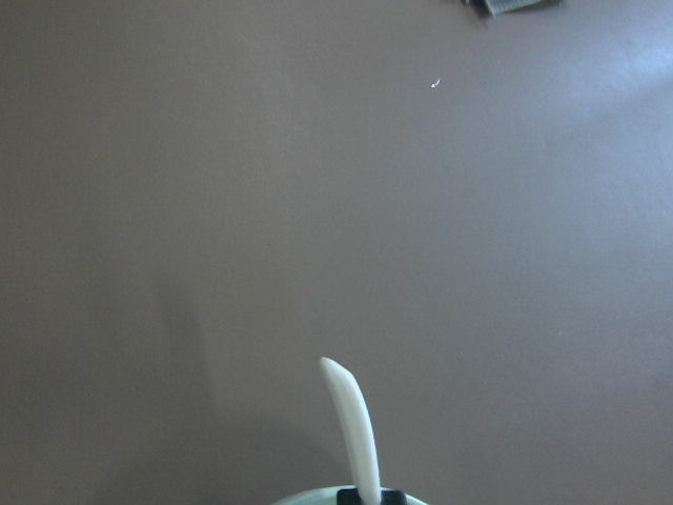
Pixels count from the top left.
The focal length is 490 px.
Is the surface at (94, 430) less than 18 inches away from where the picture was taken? Yes.
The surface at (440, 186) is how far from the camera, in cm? It's roughly 30.2 centimeters from the lens.
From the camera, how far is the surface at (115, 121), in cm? Its depth is about 23.6 centimeters.
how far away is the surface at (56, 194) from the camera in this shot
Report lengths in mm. Roughly 218 millimeters.
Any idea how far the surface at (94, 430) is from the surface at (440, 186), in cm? My estimate is 22.4 centimeters.
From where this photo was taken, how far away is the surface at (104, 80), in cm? Maybe 23.9 centimeters.
